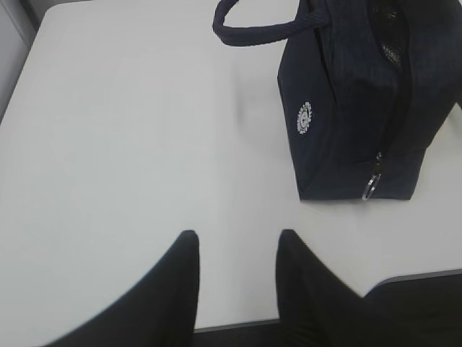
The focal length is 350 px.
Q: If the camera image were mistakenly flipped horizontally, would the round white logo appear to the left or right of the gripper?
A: left
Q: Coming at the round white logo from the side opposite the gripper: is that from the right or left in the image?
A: right
